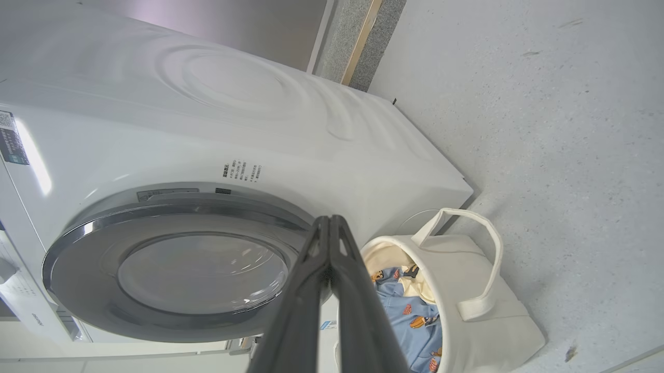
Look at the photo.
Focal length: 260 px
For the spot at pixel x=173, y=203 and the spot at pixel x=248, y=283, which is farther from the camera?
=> the spot at pixel x=248, y=283
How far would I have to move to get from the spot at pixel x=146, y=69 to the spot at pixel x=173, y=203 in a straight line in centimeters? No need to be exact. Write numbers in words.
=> twenty-four centimetres
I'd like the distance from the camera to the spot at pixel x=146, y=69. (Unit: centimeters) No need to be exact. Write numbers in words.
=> forty centimetres
